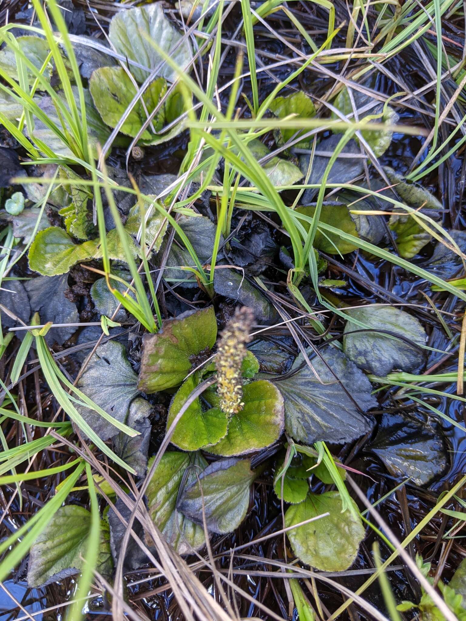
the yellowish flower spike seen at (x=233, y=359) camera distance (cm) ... 24
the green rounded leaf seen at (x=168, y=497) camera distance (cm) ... 29
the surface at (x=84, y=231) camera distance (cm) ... 31
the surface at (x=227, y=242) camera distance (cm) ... 30
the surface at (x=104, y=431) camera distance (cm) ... 29
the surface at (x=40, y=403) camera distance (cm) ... 33
